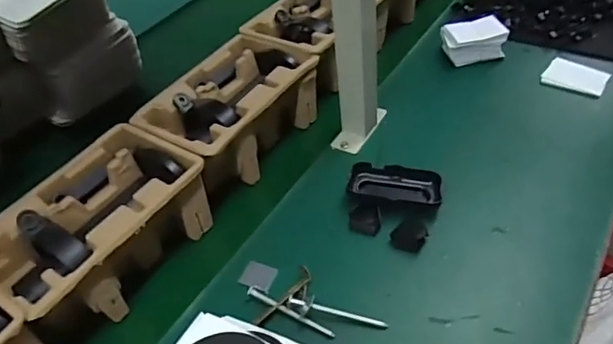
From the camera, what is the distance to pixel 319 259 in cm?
54.3

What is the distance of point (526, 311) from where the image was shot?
473 millimetres

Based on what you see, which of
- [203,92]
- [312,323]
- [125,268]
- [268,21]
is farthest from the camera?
[268,21]

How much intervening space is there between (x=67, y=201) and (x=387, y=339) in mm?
361

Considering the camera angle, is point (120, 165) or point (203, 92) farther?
point (203, 92)

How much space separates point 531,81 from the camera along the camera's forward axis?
2.356 ft

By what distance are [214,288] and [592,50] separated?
25.77 inches

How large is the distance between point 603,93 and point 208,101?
21.29 inches

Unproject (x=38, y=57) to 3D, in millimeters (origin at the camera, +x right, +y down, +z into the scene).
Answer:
(-373, -160, 680)

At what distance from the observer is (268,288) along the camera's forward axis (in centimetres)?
51.8

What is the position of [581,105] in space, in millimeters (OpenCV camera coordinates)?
(382, -92, 677)

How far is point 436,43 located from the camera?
78.2 cm

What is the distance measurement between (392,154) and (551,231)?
0.694 feet

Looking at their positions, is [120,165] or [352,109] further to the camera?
[352,109]

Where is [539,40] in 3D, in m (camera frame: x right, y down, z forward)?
(0.364, -0.206, 0.762)

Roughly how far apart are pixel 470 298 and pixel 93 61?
0.620 m

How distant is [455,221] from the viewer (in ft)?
1.833

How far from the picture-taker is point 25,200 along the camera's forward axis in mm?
518

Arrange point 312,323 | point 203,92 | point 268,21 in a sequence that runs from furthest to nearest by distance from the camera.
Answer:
point 268,21, point 203,92, point 312,323

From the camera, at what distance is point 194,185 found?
21.38 inches

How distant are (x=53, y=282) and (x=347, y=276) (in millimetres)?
286

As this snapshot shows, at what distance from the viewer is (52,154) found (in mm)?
784
